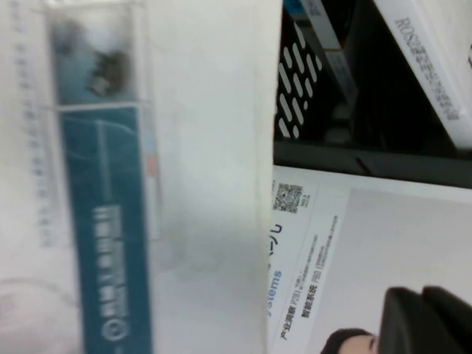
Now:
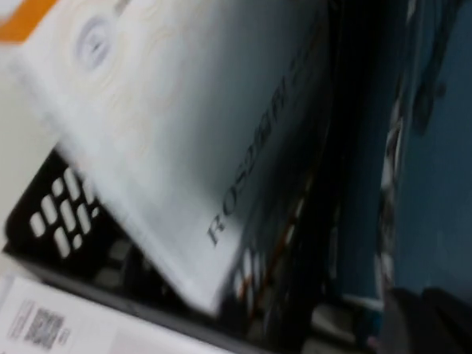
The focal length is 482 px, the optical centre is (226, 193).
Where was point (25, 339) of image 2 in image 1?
[274, 209]
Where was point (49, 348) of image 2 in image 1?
[294, 212]
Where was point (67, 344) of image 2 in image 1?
[309, 206]
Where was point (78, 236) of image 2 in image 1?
[296, 125]
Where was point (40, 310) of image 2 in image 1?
[280, 185]
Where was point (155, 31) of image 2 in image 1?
out of view
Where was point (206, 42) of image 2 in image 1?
out of view
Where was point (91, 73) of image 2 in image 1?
out of view
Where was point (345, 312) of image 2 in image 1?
out of view
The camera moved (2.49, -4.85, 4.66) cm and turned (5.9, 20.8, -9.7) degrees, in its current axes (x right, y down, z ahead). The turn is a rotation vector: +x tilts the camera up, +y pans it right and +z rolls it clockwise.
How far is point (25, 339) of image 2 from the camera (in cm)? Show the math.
Same point in image 1: (274, 209)
Lens distortion: small
With the camera's turn undone = (274, 209) rotated by (-5.9, -20.8, 9.7) degrees = (88, 254)
Shift in y = 254 - 339 = -85 px
Pixels from centre = 254 - 193 = 61 px
Depth = (focal length * move down - pixels from centre * move ahead) / shift = (482 * (-4.85) - 61 * 4.66) / (-85) = (-2337.7 - 284.26) / (-85) = -2621.96 / (-85) = 30.8 cm
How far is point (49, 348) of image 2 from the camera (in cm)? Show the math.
Same point in image 1: (294, 212)
Lens distortion: small
With the camera's turn undone = (294, 212) rotated by (-5.9, -20.8, 9.7) degrees = (109, 259)
Shift in y = 259 - 348 = -89 px
Pixels from centre = 259 - 193 = 66 px
Depth = (focal length * move down - pixels from centre * move ahead) / shift = (482 * (-4.85) - 66 * 4.66) / (-89) = (-2337.7 - 307.56) / (-89) = -2645.26 / (-89) = 29.7 cm
